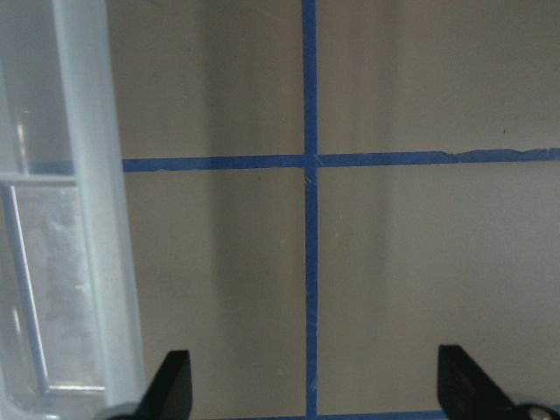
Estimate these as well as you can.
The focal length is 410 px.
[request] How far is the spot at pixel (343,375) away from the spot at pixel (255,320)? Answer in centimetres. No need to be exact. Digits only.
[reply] 10
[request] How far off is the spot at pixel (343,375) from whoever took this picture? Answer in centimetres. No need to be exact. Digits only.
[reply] 37
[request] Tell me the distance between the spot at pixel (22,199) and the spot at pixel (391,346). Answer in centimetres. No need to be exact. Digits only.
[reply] 33
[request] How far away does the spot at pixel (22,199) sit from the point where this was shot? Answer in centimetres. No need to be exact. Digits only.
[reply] 32
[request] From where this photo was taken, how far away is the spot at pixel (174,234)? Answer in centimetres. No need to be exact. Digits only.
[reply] 33
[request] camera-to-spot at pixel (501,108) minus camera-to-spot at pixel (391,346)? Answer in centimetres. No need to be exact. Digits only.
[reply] -5
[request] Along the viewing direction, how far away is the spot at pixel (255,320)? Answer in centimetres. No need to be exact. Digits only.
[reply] 35
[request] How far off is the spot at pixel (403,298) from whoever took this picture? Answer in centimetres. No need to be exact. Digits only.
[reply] 35
